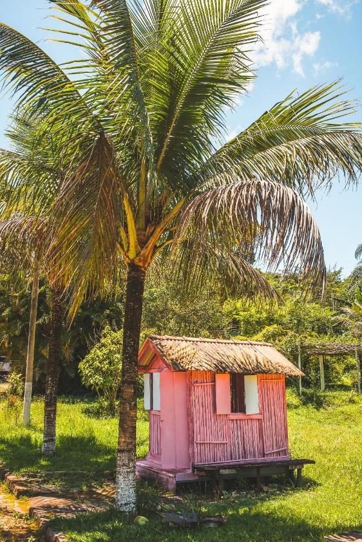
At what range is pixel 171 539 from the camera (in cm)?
552

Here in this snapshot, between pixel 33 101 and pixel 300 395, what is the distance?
54.2 feet

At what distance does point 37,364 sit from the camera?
72.5ft

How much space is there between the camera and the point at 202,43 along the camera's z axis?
19.4 feet

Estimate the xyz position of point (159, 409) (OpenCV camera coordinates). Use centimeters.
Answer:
(-42, 274, 922)

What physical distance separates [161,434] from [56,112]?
234 inches

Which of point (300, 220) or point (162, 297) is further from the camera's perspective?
point (162, 297)

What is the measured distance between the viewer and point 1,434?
12648mm

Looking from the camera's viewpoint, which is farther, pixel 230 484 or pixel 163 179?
pixel 230 484

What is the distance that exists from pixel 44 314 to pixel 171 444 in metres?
15.1

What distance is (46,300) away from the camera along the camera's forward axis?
2239 centimetres

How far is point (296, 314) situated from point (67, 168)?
19.5 m

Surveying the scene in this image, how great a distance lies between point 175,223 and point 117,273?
228cm

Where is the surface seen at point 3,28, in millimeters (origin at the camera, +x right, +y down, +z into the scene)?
(-2166, -2955, 5664)

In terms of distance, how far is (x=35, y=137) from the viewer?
26.9 feet

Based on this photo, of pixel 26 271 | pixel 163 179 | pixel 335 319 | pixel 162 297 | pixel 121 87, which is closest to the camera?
pixel 121 87

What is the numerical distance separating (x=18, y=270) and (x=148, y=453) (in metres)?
5.21

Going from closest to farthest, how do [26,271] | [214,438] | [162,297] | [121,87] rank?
[121,87] → [214,438] → [26,271] → [162,297]

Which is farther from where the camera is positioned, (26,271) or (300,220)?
(26,271)

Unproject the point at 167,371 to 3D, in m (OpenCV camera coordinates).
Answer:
(-0.27, 1.93, 8.92)

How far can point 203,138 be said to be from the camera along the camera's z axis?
6746 millimetres

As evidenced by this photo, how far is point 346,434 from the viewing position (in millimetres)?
13594

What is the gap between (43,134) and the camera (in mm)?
6016
